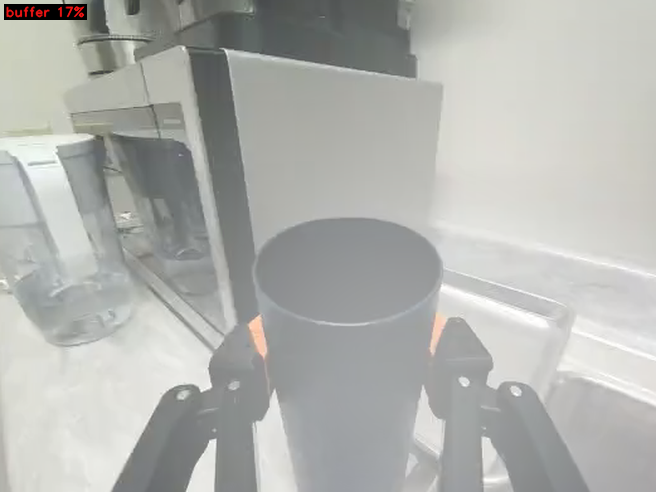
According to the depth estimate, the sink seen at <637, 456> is 0.291 meters from the camera.
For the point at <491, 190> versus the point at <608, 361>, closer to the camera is the point at <608, 361>.
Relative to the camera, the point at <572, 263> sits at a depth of 0.408 meters.
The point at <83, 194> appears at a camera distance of 0.364 meters.
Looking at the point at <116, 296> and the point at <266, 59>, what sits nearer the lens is the point at <266, 59>.
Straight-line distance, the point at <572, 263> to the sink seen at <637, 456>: 0.238 meters.
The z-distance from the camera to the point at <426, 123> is 0.420 meters.
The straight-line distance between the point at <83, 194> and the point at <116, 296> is 0.146 meters.
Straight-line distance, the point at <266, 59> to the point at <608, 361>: 0.488 meters.
